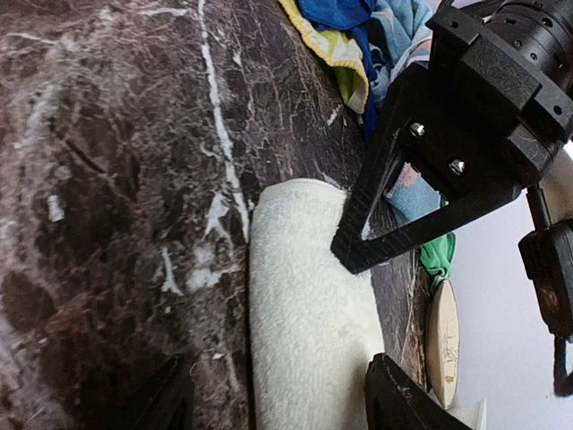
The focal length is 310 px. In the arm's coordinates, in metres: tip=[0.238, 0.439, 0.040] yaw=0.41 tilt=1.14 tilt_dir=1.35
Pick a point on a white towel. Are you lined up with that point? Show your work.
White towel: pixel (315, 326)
Going straight down, the gripper lands at: (221, 364)
Offset right in the image ≈ 0.013 m
Offset up in the image ≈ 0.016 m
Image right, in the arm's axes = (cos(yaw), sin(yaw)) = (cos(0.41), sin(0.41)) = (0.917, 0.399)
Image up, in the arm's axes = (-sin(yaw), cos(yaw)) = (-0.399, 0.917)
Move = offset right × image right + offset up × image up = 0.013 × (0.917, 0.399) + 0.016 × (-0.399, 0.917) = (0.006, 0.020) m
Goal = tip + move = (0.238, 0.439) + (0.006, 0.020) = (0.244, 0.459) m
Distance to move = √(0.006² + 0.020²) = 0.021 m
Lined up (within 0.02 m)? 0.021 ≥ 0.02, so no
